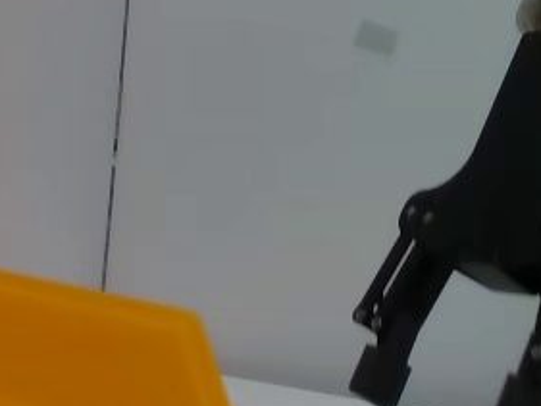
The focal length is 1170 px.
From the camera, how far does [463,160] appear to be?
838 millimetres

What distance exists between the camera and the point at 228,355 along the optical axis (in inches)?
35.27

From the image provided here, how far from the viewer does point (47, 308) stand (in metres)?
0.560

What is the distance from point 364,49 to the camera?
2.789 ft

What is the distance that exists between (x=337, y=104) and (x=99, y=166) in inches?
7.40

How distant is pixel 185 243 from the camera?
0.899 meters

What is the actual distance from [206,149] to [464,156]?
0.195 metres

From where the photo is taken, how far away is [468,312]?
33.25 inches

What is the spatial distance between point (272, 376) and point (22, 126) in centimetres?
26.5

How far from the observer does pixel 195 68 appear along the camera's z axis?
0.885 metres

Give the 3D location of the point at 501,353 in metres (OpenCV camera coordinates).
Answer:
(0.166, 0.108, 0.841)

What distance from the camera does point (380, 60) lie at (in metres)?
0.848

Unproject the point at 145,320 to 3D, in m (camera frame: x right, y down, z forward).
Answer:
(-0.055, 0.052, 0.530)

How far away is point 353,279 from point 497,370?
122 mm

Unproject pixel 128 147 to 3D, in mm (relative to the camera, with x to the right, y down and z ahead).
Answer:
(-109, -43, 905)

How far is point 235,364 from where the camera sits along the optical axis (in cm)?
89.4

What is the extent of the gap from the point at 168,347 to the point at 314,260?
35.9cm
